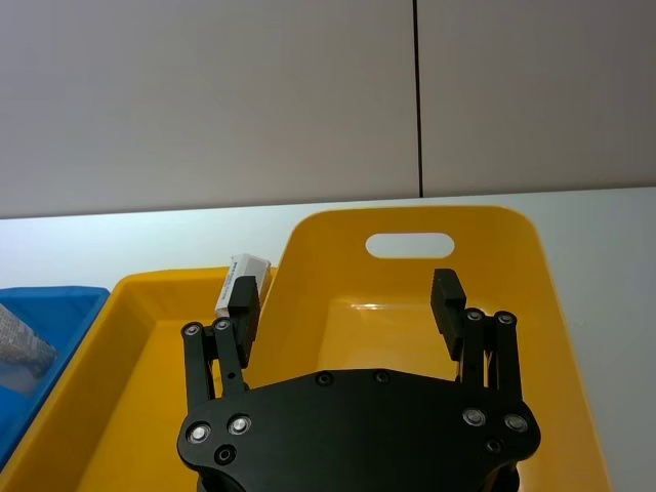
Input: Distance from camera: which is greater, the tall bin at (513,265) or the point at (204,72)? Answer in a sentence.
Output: As for the tall bin at (513,265) and the point at (204,72), the farther away is the point at (204,72).
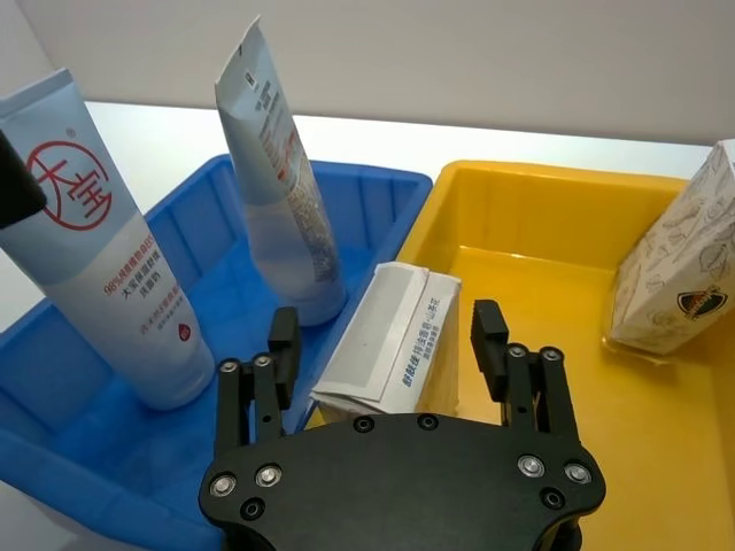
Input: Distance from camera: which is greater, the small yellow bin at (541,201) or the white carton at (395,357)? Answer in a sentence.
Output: As for the small yellow bin at (541,201) and the white carton at (395,357), the farther away is the small yellow bin.
